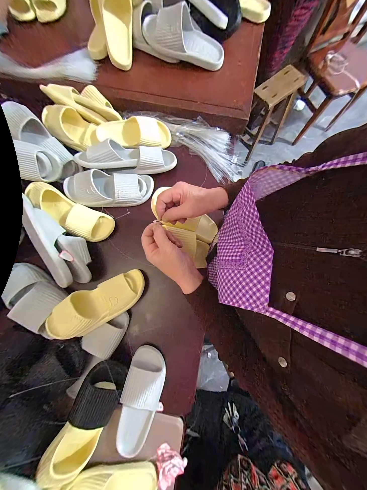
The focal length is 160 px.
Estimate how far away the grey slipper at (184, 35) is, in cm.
51.7
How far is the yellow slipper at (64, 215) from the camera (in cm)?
51.3
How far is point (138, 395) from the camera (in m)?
0.406
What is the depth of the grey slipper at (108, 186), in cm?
52.1
